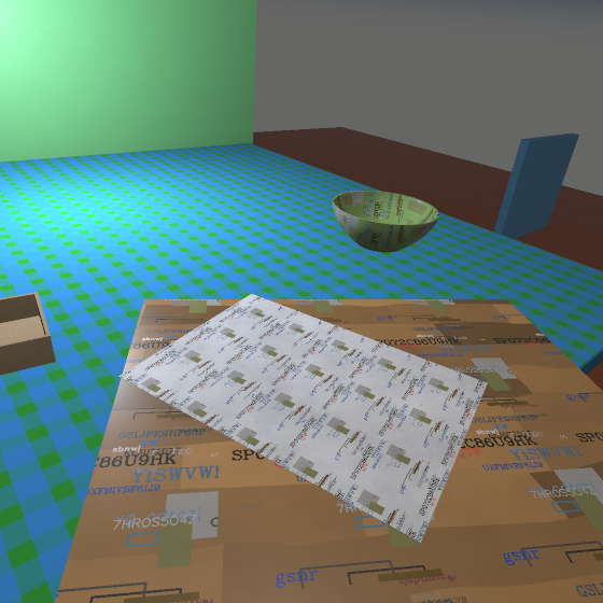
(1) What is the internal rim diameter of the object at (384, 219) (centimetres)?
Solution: 16.6
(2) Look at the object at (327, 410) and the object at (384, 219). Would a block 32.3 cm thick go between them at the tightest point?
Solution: no
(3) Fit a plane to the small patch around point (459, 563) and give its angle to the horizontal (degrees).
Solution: 0
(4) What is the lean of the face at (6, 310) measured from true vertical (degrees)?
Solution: 0
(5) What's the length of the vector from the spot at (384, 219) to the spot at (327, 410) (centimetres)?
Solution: 49.7
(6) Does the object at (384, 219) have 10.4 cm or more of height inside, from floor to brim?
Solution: no
